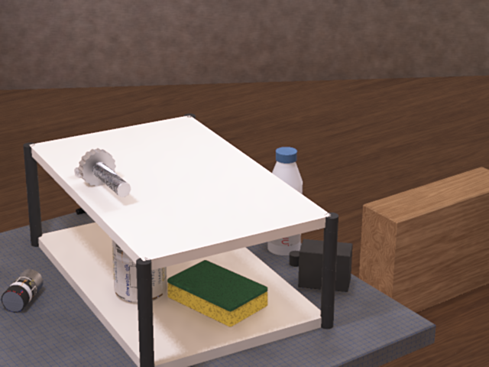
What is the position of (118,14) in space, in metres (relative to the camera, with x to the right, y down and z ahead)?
(-0.524, -0.701, 4.603)

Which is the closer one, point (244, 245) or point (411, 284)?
point (244, 245)

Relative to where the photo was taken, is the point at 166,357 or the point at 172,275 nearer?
the point at 166,357

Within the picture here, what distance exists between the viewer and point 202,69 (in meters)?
4.74

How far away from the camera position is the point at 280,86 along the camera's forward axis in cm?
474.4

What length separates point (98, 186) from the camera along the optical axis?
144.6 centimetres

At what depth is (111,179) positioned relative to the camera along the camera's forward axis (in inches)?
54.80

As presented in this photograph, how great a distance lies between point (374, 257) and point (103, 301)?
160.2 cm

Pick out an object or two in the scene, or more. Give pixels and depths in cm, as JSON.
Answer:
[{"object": "box", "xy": [314, 265], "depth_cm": 150.7}, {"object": "battery", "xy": [22, 290], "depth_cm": 145.3}]

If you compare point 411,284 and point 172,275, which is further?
point 411,284

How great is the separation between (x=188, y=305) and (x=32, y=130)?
2.93 metres

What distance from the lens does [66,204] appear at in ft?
11.98

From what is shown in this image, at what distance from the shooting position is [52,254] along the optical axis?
1.58 m

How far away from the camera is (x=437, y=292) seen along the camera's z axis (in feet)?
10.02

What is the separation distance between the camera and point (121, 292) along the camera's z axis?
1.45 m

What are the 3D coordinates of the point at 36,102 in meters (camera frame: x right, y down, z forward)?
(-0.851, -0.329, 4.538)

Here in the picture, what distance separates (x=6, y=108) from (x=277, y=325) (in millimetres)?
3266

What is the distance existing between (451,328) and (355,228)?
0.62m
